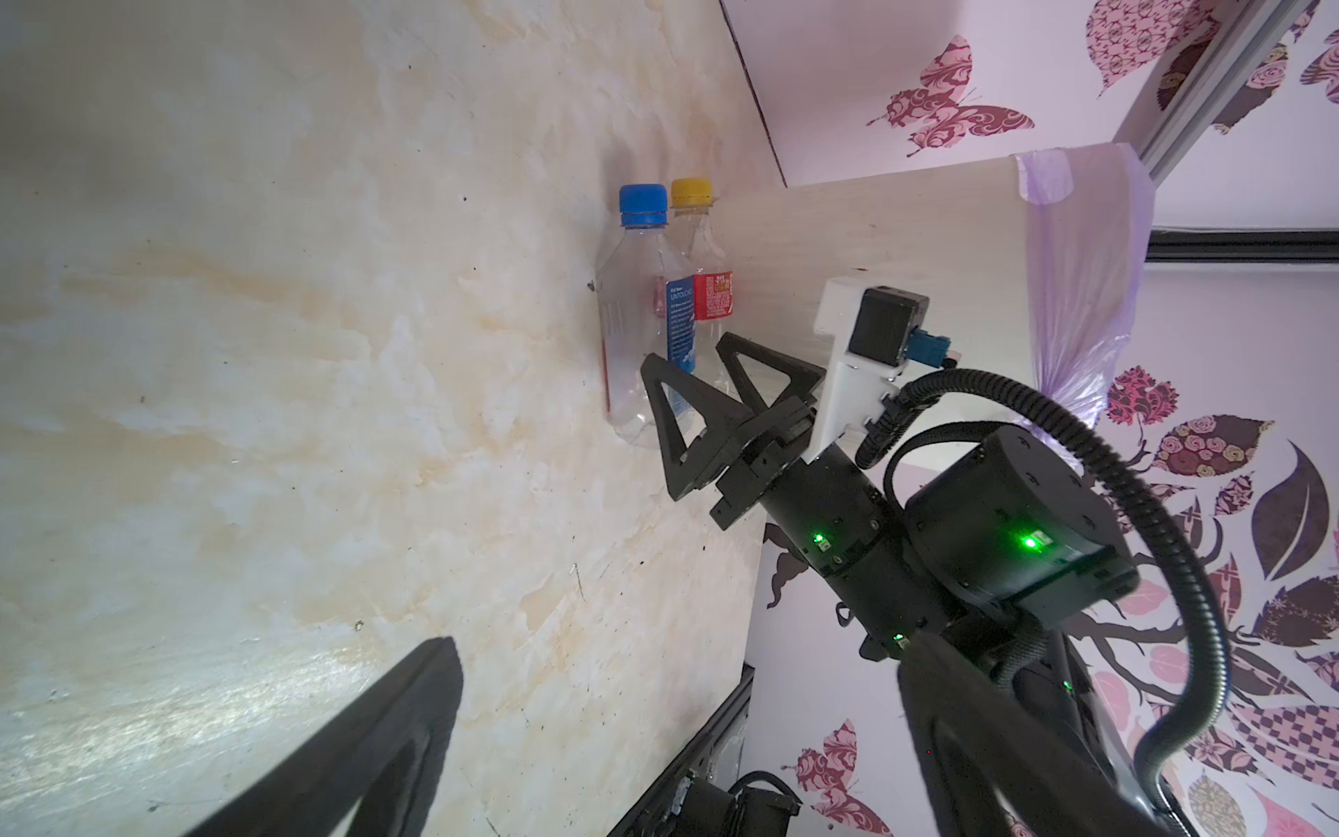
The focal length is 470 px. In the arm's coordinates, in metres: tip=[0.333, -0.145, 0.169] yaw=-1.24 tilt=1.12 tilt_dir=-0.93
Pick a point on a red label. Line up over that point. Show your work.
Red label: at (713, 298)
Going straight down, the gripper lands at: (271, 515)
Error right in the picture ≈ 0.255 m
Error up in the picture ≈ 0.072 m
Picture right, in the arm's axes = (cos(yaw), sin(yaw)) = (cos(-1.24), sin(-1.24)) = (0.325, -0.946)
Picture up, in the arm's axes = (-sin(yaw), cos(yaw)) = (0.946, 0.325)
Move = error right * picture right + error up * picture up = 0.255 * (0.325, -0.946) + 0.072 * (0.946, 0.325) = (0.151, -0.218) m
Target = tip + move = (0.333, -0.145) + (0.151, -0.218) = (0.484, -0.363) m
Distance to move = sqrt(0.151^2 + (-0.218)^2) = 0.265 m
Already lined up (within 0.02 m)? 0.265 >= 0.02, so no
